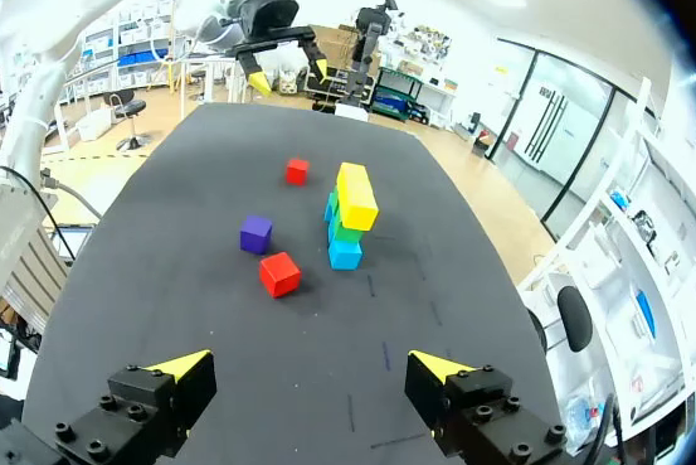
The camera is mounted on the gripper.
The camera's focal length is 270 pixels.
How far from the camera would you say the red cube at (280, 274) is? [centimeters] Digits only.
26.1
Does the purple cube at (254, 236) stretch wider than 8 cm?
No.
camera to the purple cube at (254, 236) distance pls
[centimeters] Digits only.
29.0
please estimate depth for the yellow cube at (355, 194)
[centimeters] Digits only.
27.4
